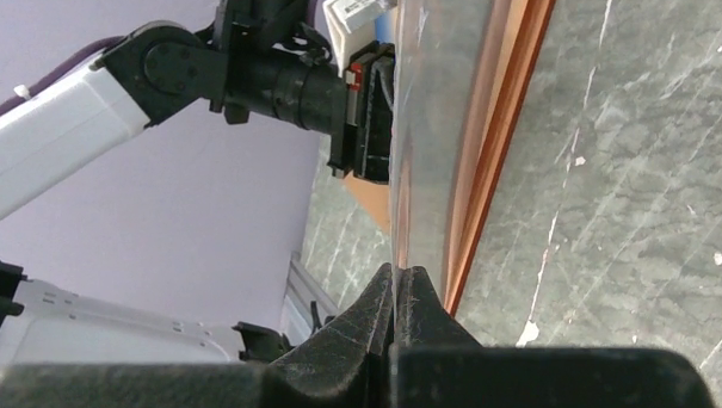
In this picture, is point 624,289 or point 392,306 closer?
point 392,306

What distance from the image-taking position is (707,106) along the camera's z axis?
254 millimetres

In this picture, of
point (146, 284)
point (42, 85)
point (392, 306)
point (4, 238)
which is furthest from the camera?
point (146, 284)

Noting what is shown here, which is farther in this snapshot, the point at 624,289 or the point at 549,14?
the point at 549,14

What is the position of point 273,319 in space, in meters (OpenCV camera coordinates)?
(-0.142, 0.191, 0.880)

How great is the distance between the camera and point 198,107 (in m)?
0.745

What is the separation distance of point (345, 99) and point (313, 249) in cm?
43.0

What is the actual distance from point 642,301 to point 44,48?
2.321ft

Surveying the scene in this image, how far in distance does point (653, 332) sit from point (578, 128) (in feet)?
0.461

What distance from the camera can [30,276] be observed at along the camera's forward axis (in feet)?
2.390

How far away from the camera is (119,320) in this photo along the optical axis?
0.477 m

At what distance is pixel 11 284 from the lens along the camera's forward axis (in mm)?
454

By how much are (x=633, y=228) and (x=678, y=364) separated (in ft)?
0.964

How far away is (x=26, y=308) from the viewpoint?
1.434ft

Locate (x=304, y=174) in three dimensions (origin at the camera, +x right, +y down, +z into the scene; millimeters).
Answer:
(-85, -46, 831)

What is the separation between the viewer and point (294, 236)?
852 mm

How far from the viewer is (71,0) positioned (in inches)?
26.21

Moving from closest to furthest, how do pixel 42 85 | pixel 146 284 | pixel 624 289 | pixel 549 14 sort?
pixel 624 289 < pixel 549 14 < pixel 42 85 < pixel 146 284

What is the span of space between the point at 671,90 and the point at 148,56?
34.6 cm

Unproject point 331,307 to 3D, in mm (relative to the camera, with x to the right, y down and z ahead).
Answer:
(-38, 139, 705)

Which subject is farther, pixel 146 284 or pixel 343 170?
pixel 146 284

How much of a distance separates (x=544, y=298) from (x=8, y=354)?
0.409m

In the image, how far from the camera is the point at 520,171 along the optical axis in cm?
38.4
